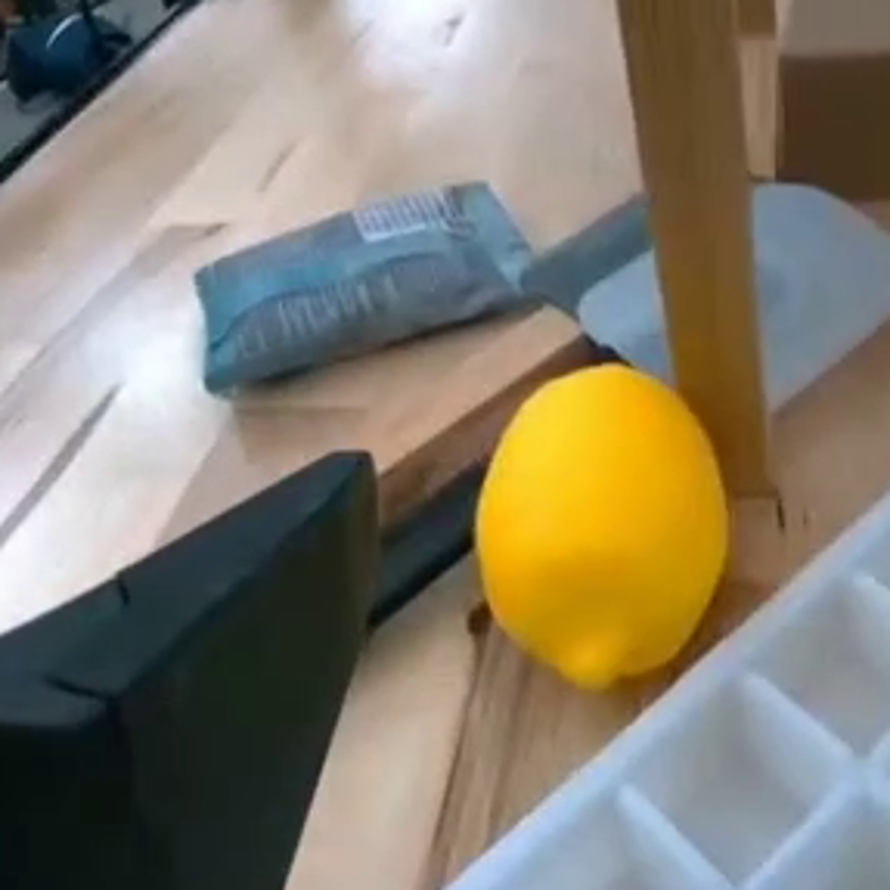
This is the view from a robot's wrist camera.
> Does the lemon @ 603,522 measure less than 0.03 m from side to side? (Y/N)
N
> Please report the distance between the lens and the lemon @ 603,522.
Approximately 7.2 in.
